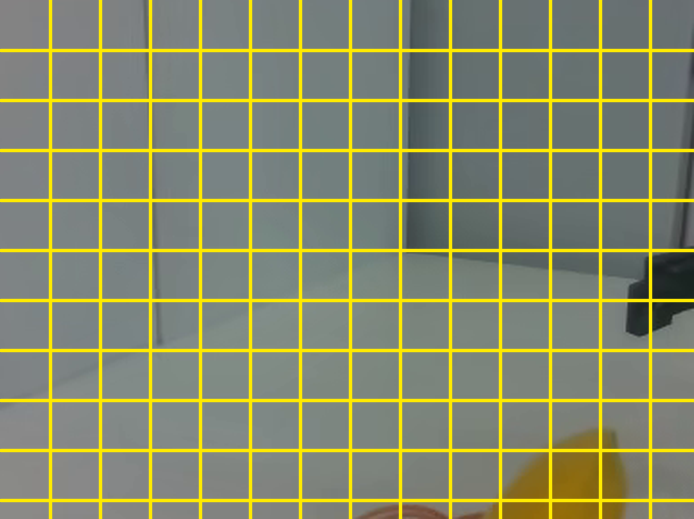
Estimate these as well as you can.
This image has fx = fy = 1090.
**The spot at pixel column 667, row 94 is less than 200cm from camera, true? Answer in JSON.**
{"value": true}

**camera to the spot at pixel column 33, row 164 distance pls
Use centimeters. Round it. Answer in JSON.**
{"value_cm": 61}

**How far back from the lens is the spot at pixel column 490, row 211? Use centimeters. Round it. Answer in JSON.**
{"value_cm": 101}

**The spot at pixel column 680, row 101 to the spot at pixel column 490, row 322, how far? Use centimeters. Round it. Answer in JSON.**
{"value_cm": 27}

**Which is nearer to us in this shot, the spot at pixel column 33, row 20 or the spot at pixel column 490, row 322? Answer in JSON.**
{"value": "spot at pixel column 33, row 20"}

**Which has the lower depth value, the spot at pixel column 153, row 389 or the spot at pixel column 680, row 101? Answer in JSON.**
{"value": "spot at pixel column 153, row 389"}

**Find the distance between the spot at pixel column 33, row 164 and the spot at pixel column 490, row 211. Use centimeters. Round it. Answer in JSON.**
{"value_cm": 51}

